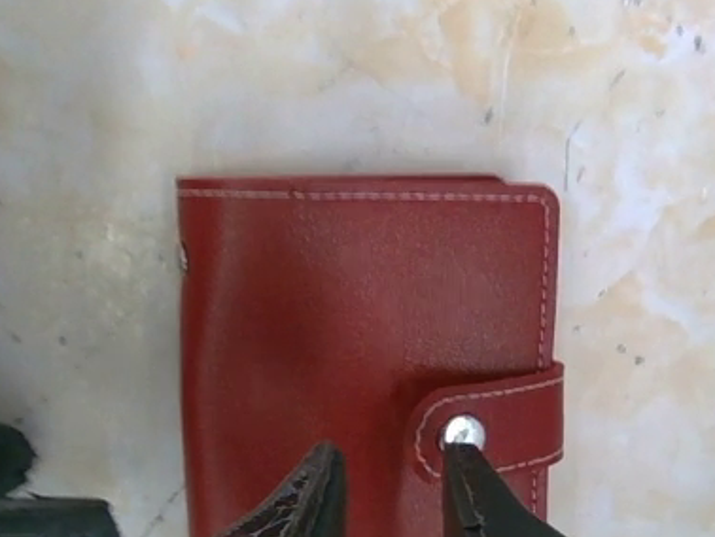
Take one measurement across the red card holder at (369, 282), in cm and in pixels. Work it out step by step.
Actual size ~ 7.9 cm
Edges: (184, 426), (560, 419)
Apparent size = sqrt((560 - 184)**2 + (426 - 419)**2) = 376 px
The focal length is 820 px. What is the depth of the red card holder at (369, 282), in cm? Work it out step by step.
Distance = focal length * actual size / apparent size = 820 * 7.9 / 376 = 17.2 cm
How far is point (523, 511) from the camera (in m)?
0.107
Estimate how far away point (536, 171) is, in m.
0.188
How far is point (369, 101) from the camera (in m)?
0.178
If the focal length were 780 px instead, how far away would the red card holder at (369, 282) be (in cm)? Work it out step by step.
Distance = focal length * actual size / apparent size = 780 * 7.9 / 376 = 16.4 cm
